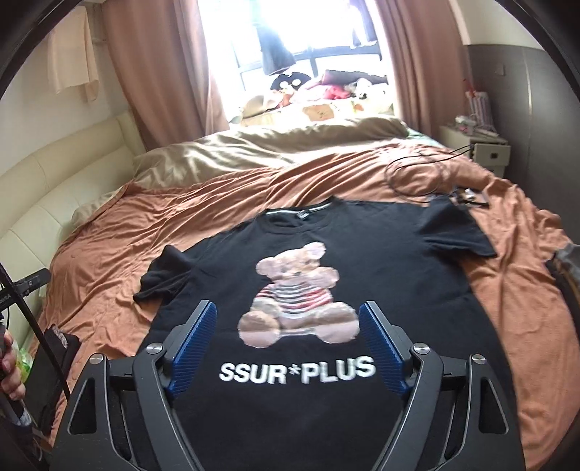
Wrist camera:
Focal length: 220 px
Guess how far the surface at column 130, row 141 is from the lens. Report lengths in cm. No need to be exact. Around 124cm
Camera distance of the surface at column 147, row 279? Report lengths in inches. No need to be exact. Around 18in
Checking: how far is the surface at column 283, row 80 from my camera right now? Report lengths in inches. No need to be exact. Around 63in
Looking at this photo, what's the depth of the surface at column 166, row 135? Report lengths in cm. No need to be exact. Around 132cm
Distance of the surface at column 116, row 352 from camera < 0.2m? No
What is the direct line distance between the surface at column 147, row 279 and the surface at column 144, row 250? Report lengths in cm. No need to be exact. Around 21cm
